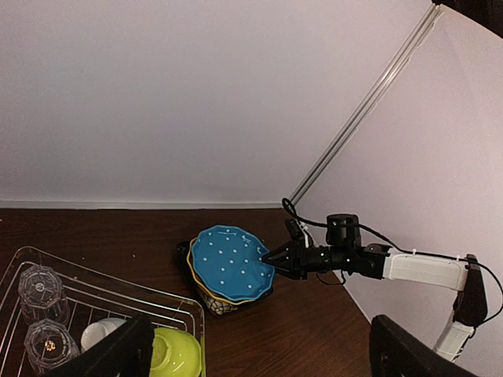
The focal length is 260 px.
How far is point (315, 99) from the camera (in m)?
0.71
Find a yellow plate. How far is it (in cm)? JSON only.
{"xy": [210, 294], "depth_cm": 49.3}
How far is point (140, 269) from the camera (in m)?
0.49
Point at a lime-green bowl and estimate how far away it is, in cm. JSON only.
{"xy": [177, 349], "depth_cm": 31.6}
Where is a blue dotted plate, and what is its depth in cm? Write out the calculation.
Position in the image: (228, 253)
Edge pixels: (194, 243), (272, 282)
Size in pixels = √((272 − 194)² + (282 − 243)²) = 87 px
True size ≈ 19.8 cm
Depth = focal length × true size / size in pixels = 260 × 19.8 / 87 = 59.2 cm
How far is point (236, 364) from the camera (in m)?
0.44
